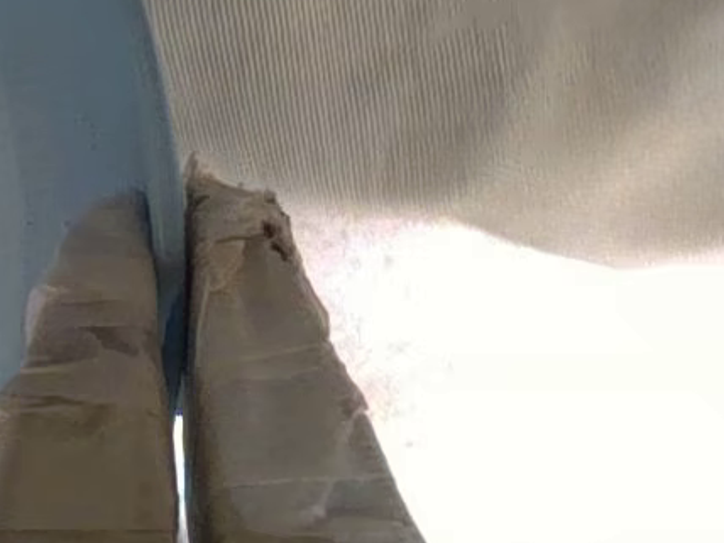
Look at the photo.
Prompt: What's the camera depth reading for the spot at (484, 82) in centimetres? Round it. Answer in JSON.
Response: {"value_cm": 18}

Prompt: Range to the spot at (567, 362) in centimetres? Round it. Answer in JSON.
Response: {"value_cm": 72}

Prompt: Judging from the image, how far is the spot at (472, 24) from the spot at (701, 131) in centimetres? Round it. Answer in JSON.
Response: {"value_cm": 4}

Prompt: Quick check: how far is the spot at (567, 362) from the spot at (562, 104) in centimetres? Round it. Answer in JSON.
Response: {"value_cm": 55}

